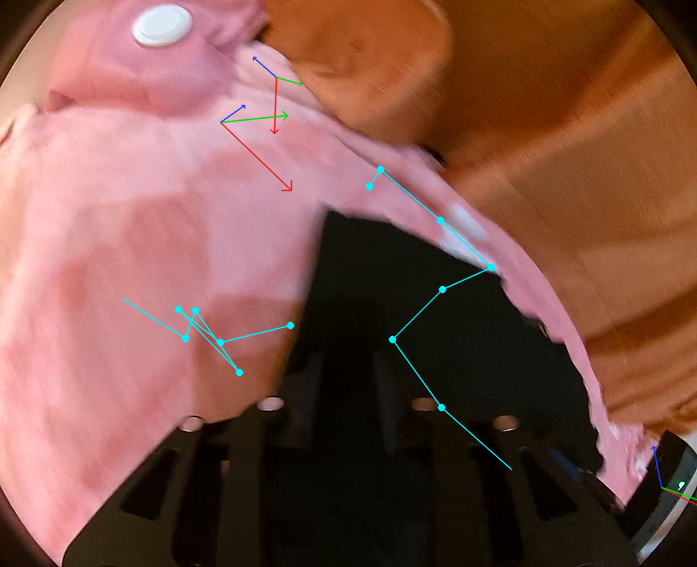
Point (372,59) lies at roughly 14.5 cm from the camera.
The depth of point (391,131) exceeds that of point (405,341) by 3.4 cm.
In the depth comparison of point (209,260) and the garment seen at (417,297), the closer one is point (209,260).
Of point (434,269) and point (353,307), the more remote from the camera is point (434,269).
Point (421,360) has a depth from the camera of 14.6 cm.
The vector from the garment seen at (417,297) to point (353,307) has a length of 4.6 cm.
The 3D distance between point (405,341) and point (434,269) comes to 6.1 cm.
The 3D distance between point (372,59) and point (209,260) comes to 17.9 cm.
